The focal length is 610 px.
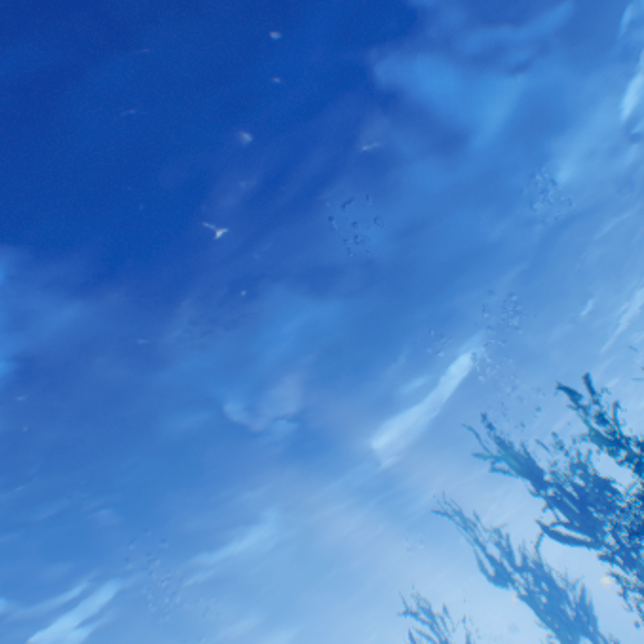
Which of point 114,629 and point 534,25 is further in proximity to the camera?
point 114,629

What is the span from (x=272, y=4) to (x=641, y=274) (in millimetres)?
17700

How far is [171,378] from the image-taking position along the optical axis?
11.7 metres

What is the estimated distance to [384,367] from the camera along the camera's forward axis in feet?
50.8

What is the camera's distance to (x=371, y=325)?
13824mm

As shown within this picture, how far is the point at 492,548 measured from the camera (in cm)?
3932

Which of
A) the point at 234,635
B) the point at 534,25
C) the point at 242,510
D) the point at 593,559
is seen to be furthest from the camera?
the point at 593,559

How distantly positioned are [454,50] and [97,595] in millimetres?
14881

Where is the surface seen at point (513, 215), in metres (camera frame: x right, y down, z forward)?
(4.49, -2.49, 13.60)

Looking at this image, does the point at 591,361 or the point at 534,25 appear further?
the point at 591,361

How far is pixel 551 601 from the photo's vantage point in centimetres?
1175

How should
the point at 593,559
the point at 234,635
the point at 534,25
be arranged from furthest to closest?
the point at 593,559
the point at 234,635
the point at 534,25

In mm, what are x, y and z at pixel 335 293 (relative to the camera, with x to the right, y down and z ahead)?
(310, -603, 12311)

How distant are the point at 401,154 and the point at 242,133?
313cm

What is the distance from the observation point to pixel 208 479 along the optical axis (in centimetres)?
1489

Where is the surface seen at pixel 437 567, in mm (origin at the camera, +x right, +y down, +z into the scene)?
(6554, 13439, 34331)

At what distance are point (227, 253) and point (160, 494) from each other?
22.1ft

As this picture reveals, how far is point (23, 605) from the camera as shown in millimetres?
14619

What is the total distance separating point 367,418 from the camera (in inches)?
670

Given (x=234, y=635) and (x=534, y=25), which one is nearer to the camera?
(x=534, y=25)

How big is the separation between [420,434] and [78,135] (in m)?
14.9

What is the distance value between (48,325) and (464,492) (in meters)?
21.9

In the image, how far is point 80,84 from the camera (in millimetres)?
7155
